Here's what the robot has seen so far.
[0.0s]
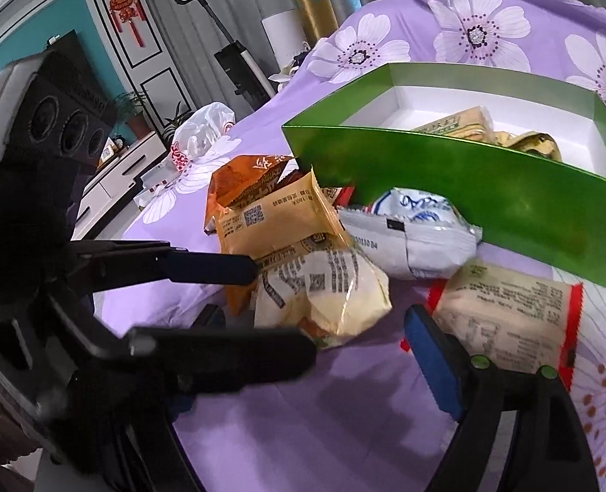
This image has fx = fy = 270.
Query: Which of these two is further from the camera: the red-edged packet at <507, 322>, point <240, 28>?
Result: point <240, 28>
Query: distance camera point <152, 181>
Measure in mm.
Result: roughly 843 mm
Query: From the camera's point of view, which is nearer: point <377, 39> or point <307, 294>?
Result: point <307, 294>
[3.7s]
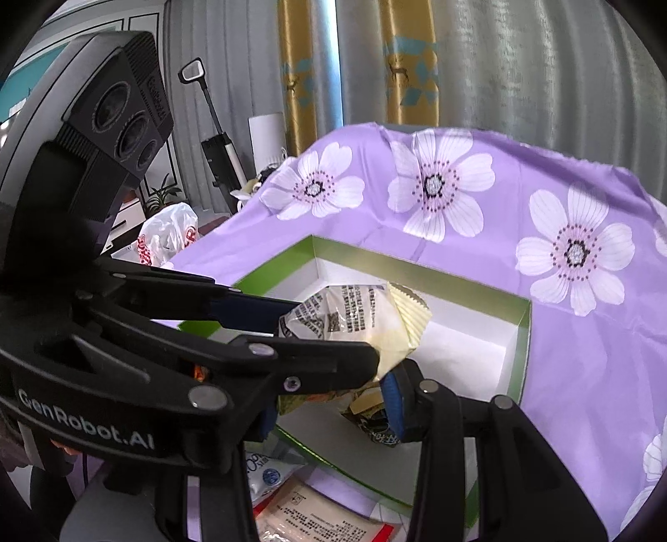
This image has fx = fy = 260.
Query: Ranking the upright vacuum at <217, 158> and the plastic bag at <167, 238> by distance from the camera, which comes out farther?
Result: the upright vacuum
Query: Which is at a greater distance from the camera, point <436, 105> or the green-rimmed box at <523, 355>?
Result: point <436, 105>
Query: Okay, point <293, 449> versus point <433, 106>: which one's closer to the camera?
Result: point <293, 449>
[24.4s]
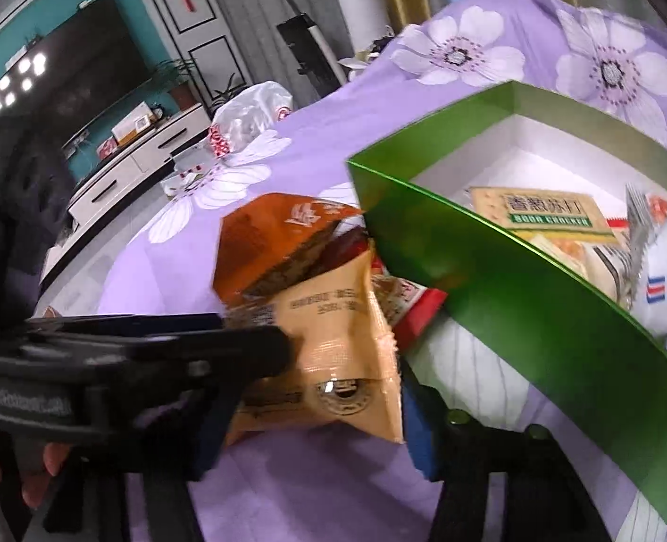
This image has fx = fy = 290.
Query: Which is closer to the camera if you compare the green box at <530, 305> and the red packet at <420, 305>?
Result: the green box
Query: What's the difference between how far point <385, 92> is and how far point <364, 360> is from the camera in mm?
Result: roughly 275 mm
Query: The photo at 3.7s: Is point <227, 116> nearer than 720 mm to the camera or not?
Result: no
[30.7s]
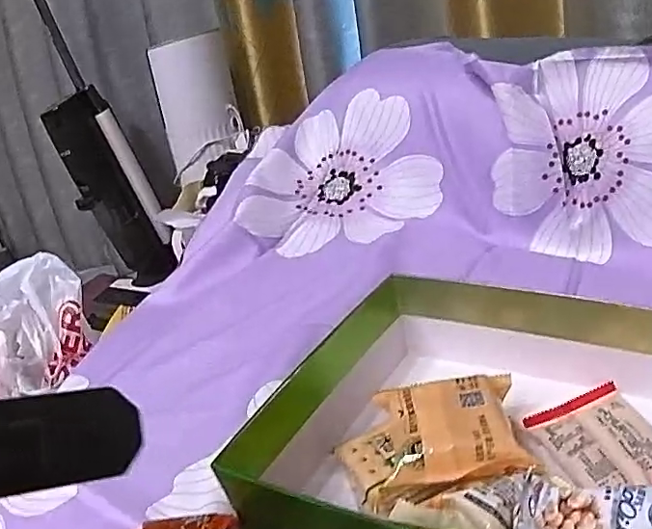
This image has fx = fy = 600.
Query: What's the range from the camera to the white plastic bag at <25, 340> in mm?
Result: roughly 803 mm
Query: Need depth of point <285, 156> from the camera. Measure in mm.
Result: roughly 738 mm
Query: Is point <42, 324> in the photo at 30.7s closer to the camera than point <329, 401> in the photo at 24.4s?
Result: no
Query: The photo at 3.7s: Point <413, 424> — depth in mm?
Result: roughly 62 mm
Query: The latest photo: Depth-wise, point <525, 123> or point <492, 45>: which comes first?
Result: point <525, 123>
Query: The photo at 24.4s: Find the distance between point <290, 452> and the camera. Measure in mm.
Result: roughly 111 mm
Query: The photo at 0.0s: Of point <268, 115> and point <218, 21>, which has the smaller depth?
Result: point <268, 115>
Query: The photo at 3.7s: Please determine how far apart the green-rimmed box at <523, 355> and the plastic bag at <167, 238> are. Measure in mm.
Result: roughly 889 mm
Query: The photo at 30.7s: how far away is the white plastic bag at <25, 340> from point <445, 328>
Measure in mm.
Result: roughly 666 mm
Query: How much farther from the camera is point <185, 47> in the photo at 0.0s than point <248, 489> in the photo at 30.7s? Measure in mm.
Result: 1239 mm
